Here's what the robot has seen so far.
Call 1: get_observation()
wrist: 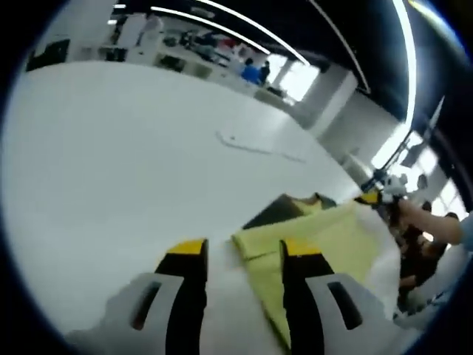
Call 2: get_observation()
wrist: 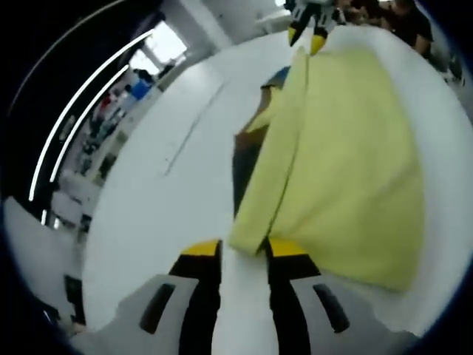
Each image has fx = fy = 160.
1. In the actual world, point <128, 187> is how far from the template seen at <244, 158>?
34 cm.
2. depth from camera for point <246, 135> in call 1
38 cm.
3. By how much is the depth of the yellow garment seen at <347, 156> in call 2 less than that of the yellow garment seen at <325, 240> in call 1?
9 cm.
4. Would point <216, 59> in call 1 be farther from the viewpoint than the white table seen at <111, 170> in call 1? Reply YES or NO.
YES.
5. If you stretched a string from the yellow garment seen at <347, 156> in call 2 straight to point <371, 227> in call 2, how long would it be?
7 cm.
